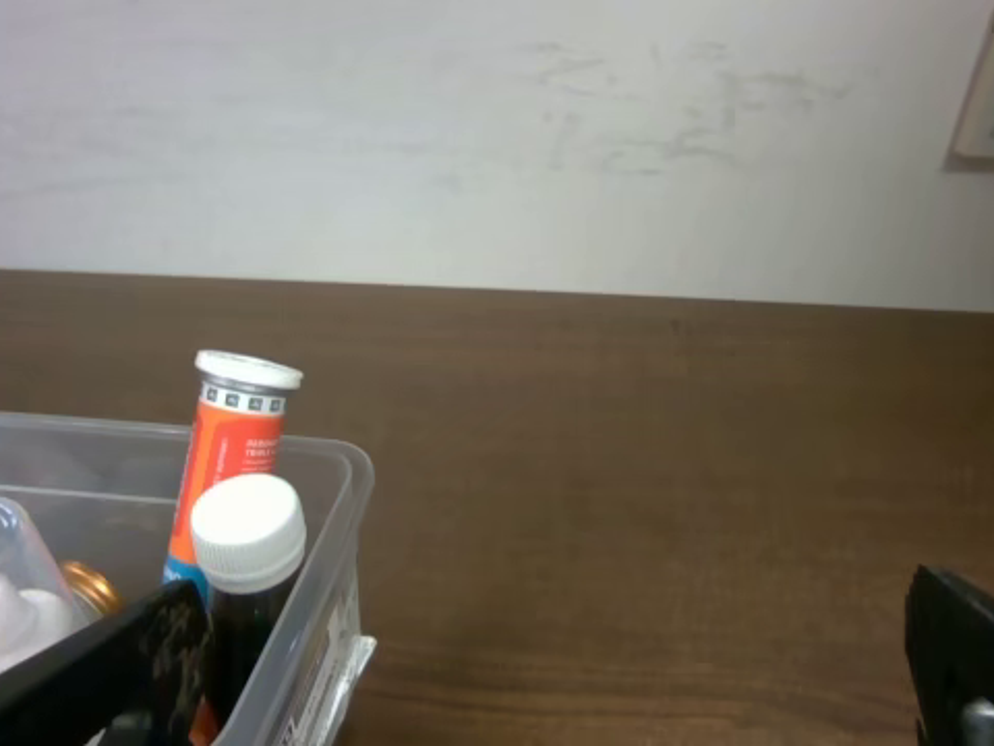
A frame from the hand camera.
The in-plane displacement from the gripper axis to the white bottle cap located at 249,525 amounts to 7.9 centimetres left and 4.7 centimetres down.
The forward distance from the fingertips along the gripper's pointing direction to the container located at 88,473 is 14.3 centimetres.
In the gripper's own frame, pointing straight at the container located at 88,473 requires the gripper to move down.
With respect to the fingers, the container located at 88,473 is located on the left.
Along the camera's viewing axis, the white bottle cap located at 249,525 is 18.8 centimetres out.
